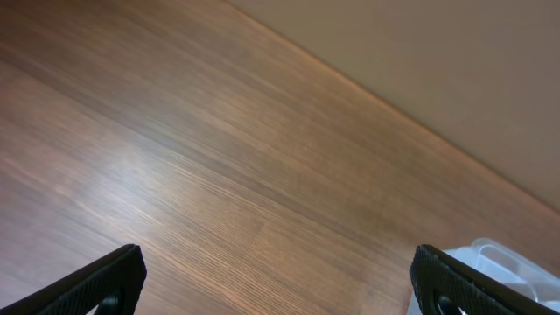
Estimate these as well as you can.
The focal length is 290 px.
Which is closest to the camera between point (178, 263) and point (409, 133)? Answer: Point (178, 263) sits closer.
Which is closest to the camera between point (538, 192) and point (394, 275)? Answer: Point (394, 275) sits closer.
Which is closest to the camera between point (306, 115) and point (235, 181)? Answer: Point (235, 181) sits closer.
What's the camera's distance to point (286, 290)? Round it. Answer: About 35 centimeters from the camera.
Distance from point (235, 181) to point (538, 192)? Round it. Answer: My estimate is 52 centimeters.
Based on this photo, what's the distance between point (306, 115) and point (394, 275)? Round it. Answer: 26 centimeters
